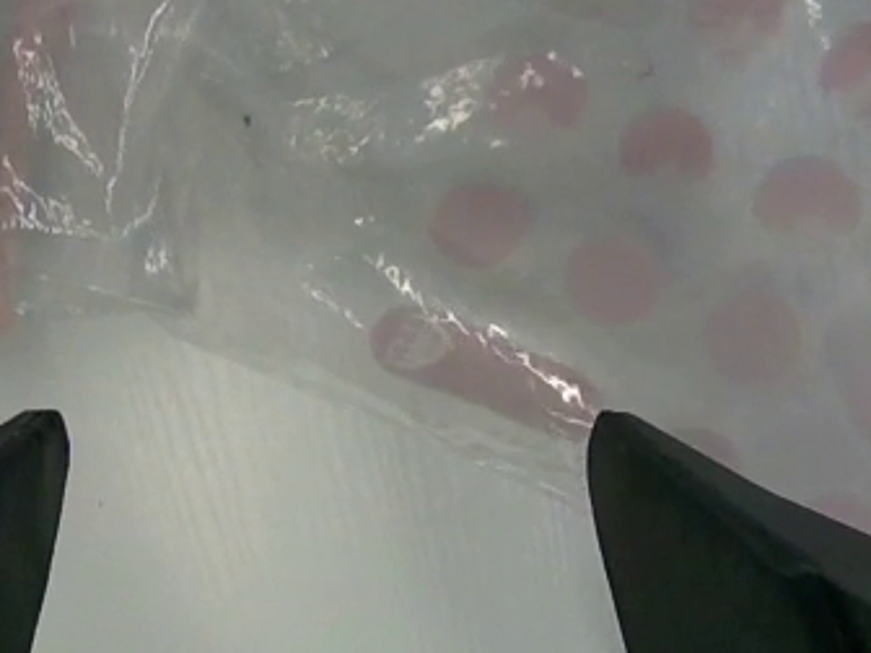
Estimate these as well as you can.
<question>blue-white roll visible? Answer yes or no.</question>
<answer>No.</answer>
<question>Give a pixel on the bag, and its distance along the optical axis in millimetres.</question>
<answer>(662, 58), 278mm</answer>
